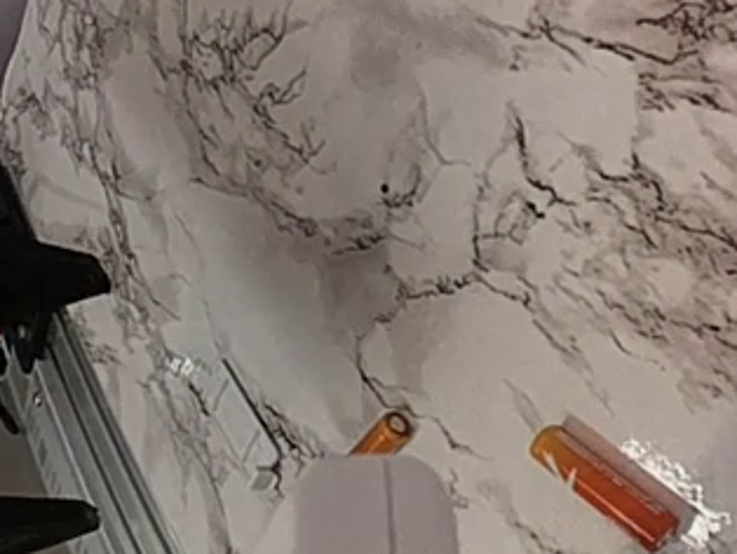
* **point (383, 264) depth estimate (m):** 0.261
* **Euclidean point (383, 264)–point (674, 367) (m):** 0.108
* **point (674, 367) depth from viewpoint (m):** 0.182
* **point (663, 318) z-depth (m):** 0.184
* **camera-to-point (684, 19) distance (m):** 0.179
